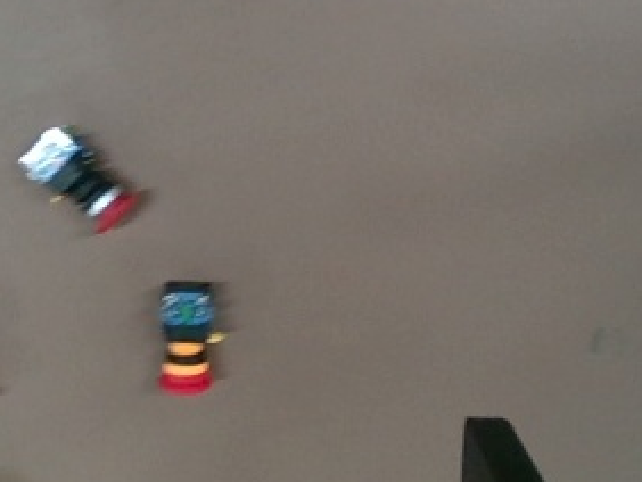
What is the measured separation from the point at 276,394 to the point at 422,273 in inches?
5.52

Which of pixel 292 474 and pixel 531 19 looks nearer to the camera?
pixel 531 19

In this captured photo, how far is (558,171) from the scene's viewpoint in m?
0.65

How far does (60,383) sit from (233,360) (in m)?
0.13

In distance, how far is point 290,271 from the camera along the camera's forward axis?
652mm

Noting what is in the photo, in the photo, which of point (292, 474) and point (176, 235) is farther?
point (292, 474)

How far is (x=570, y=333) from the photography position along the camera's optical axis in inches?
26.88

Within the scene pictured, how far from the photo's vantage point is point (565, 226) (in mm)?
664

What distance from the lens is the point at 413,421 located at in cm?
68.7

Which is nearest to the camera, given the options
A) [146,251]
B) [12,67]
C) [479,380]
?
[12,67]

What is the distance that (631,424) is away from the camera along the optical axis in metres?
0.70

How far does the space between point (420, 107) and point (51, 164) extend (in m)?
0.26

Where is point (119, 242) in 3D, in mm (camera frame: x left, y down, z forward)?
(146, 0, 635)

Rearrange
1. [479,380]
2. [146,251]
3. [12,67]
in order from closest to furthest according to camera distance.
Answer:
[12,67], [146,251], [479,380]

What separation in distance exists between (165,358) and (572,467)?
1.056 ft

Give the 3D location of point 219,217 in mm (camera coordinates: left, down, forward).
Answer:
(74, -18, 638)

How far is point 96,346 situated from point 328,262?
7.14 inches

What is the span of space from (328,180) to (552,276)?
181 millimetres

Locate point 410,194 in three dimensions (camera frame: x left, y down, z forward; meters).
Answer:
(-0.064, -0.035, 0.647)

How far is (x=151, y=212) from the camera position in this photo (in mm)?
632

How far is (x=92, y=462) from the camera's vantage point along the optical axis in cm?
67.2

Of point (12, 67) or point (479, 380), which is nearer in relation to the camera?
point (12, 67)

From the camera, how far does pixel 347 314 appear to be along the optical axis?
664 mm
